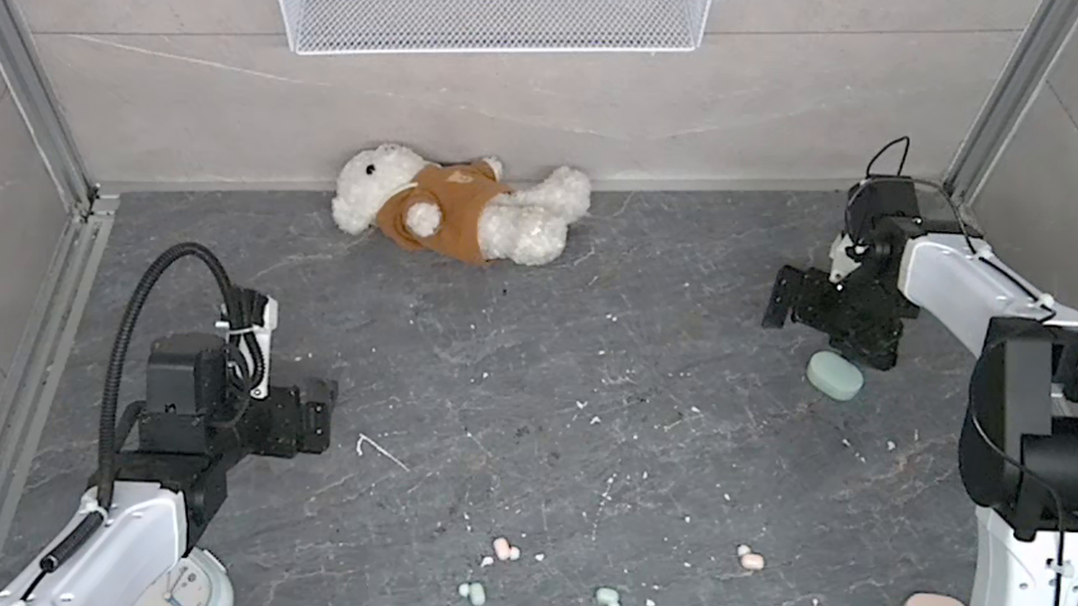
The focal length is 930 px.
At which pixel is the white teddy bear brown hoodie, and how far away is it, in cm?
(465, 206), 109.2 cm
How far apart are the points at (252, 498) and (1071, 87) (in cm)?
102.5
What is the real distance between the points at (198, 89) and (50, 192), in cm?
25.9
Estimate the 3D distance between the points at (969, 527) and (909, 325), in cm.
25.5
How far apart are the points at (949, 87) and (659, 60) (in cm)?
37.3
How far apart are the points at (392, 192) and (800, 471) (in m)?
0.559
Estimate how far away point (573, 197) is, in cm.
114.3
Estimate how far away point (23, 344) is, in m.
1.140
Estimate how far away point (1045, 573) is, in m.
0.605
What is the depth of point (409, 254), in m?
1.151
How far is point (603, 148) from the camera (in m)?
1.220
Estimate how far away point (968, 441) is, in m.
0.633
